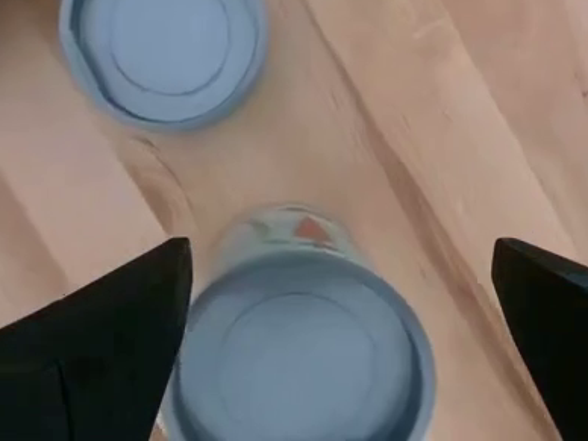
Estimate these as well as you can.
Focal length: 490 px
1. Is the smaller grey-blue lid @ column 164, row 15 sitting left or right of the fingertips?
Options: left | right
left
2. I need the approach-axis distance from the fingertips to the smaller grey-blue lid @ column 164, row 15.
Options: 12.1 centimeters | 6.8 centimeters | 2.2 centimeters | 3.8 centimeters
6.8 centimeters
